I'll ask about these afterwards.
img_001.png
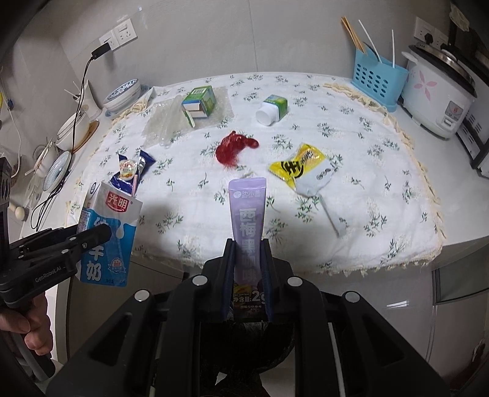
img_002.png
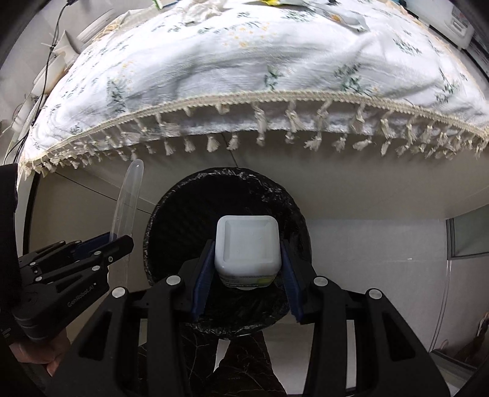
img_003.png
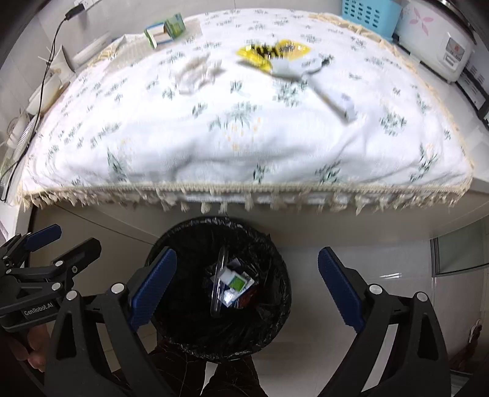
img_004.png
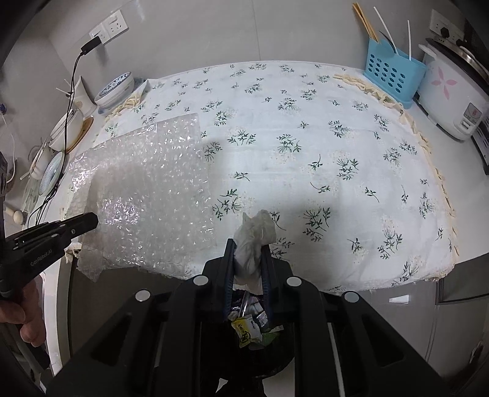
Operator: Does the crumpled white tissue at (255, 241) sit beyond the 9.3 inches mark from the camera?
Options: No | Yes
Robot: No
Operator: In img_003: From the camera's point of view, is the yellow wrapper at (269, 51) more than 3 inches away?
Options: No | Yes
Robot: Yes
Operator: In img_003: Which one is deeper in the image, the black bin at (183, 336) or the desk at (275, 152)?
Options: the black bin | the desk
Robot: the black bin
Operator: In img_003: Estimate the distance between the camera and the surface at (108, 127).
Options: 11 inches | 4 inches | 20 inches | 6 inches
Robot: 6 inches
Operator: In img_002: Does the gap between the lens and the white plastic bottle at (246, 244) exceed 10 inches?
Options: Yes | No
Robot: No
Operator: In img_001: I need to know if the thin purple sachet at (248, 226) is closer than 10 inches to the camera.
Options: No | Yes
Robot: Yes
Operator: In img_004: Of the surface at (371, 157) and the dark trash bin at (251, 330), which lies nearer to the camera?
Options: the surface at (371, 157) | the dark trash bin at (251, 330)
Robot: the surface at (371, 157)
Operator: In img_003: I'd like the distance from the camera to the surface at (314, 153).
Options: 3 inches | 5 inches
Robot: 5 inches
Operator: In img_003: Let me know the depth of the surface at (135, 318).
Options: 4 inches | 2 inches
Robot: 2 inches
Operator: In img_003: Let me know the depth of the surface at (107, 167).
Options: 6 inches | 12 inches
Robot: 6 inches
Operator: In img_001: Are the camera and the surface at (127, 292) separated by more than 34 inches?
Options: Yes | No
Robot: No
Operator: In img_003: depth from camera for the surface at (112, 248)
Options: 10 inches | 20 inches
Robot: 20 inches
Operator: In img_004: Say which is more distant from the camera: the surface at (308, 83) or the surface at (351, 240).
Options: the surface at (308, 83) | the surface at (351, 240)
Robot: the surface at (308, 83)
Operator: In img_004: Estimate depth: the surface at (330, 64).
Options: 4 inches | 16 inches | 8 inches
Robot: 16 inches
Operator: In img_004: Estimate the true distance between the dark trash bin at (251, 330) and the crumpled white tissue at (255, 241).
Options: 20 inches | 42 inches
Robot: 20 inches
